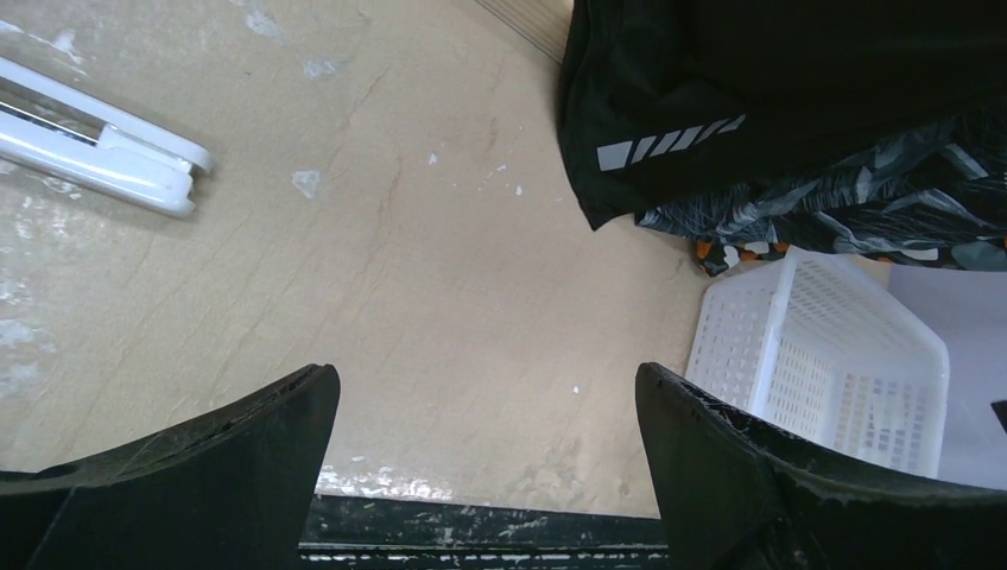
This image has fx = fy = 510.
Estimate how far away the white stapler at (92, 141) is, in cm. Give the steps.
Physical size ~ 3.8 cm
Endpoints: (75, 182), (108, 106)
Size in pixels = sqrt((108 - 75)**2 + (182 - 106)**2) = 83 px
Distance from the camera = focal length * physical size / size in pixels = 510 * 3.8 / 83 = 23.3 cm
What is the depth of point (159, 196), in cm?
24.2
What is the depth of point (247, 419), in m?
0.098
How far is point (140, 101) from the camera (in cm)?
26.0
